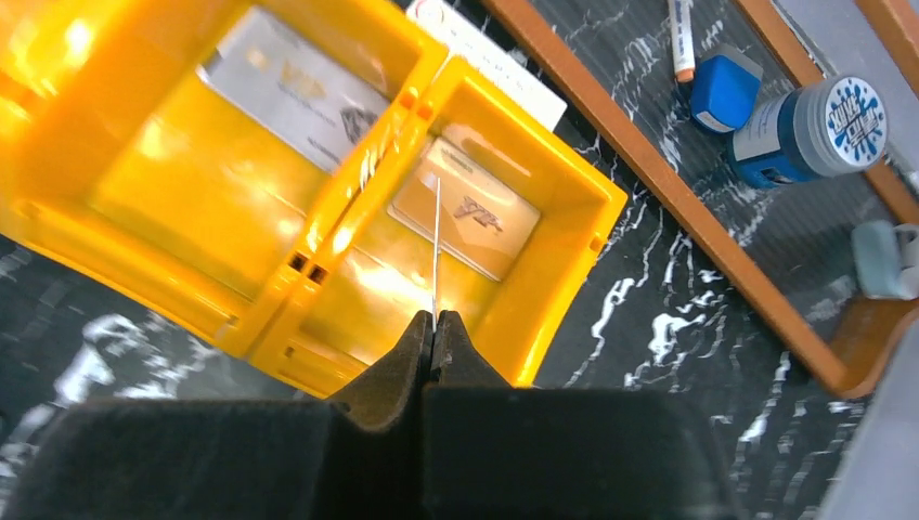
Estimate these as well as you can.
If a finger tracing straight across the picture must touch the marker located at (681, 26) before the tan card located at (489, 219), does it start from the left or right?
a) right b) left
a
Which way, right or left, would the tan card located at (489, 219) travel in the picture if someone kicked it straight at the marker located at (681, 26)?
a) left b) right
b
